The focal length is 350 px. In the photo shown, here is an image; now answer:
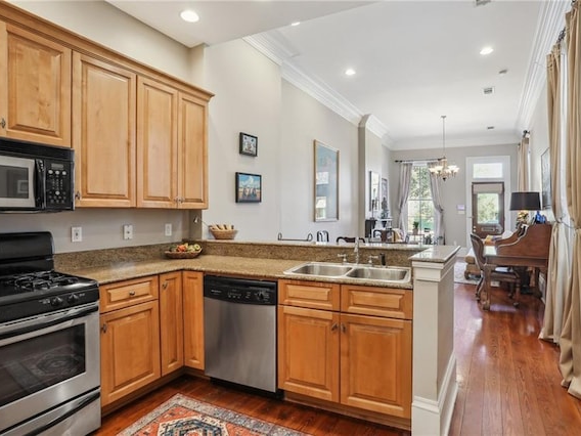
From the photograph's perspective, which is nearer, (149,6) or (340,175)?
(149,6)

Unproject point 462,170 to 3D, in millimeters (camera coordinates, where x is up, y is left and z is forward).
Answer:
(1319, -4783, 9633)

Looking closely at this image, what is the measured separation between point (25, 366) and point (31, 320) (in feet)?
0.78

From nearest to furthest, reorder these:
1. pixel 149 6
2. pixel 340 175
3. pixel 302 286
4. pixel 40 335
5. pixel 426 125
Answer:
pixel 40 335 → pixel 302 286 → pixel 149 6 → pixel 340 175 → pixel 426 125

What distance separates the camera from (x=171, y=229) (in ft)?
11.2

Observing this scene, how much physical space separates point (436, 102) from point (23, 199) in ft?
21.9

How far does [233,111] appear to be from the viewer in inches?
150

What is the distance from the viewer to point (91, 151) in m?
2.50

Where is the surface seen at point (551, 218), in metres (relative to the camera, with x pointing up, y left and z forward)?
(-0.01, -3.68, 4.86)

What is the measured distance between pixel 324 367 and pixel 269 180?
8.39 feet

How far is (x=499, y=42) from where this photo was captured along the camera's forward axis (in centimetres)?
425

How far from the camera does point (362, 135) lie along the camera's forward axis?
304 inches

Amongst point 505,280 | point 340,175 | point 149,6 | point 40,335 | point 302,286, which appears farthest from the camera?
point 340,175

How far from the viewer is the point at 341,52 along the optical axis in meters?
4.56

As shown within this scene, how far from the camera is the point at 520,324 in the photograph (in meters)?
4.10

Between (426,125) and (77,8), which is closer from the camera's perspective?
(77,8)

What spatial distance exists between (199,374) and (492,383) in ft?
7.56

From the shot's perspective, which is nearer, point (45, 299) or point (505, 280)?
point (45, 299)

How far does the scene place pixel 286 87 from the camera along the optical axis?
5.08 metres

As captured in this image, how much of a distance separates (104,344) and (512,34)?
16.8ft

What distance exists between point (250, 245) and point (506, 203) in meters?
8.39

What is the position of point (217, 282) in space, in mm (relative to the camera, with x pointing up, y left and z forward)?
(-478, 536, 2605)

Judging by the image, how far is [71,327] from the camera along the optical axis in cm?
200
